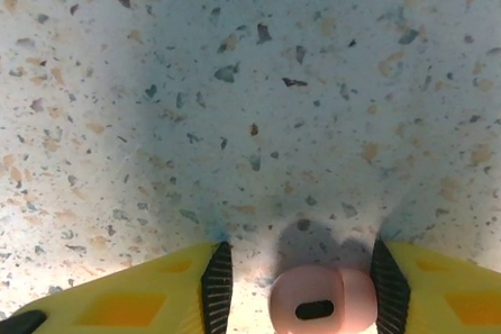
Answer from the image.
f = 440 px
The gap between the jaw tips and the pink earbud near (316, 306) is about 0.5 in.
